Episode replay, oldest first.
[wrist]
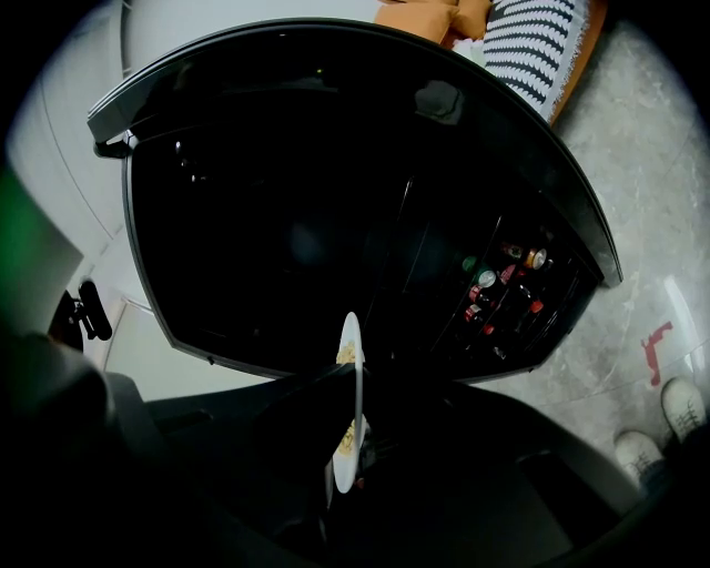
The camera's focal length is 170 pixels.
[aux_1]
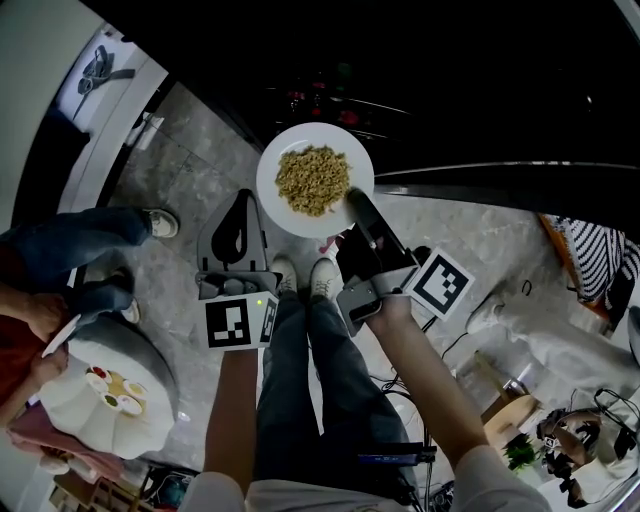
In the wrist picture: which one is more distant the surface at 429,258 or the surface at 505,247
surface at 429,258
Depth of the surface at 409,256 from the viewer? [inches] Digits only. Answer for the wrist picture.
18.4
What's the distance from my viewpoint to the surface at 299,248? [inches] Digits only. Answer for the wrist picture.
17.0
